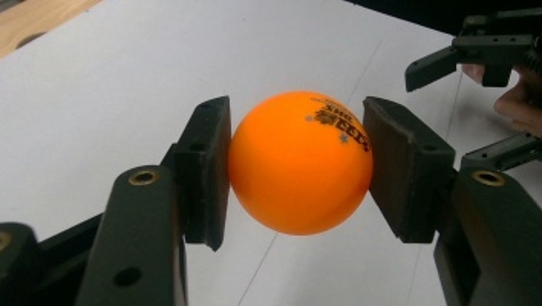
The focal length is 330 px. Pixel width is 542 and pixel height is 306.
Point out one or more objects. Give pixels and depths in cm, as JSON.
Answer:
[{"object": "orange ping-pong ball", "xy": [300, 161], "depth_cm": 9.0}]

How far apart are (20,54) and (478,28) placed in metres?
0.405

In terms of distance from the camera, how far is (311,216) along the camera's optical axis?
94 millimetres

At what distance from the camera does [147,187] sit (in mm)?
74

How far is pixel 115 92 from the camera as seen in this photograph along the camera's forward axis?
0.966 feet

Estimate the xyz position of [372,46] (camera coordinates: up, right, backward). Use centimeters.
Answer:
(12.0, 11.5, -37.2)

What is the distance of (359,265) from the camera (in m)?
0.218

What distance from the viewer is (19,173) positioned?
23.7cm

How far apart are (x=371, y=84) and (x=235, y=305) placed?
0.242 metres

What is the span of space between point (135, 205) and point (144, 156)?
0.199m

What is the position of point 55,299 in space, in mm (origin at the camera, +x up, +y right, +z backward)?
(-29, -43, -66)

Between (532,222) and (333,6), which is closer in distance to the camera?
(532,222)

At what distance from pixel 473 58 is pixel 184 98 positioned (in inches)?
9.38

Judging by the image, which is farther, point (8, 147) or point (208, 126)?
point (8, 147)

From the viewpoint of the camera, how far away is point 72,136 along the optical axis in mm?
261

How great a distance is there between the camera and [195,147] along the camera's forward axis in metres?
0.085

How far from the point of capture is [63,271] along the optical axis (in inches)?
2.68

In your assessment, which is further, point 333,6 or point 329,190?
point 333,6
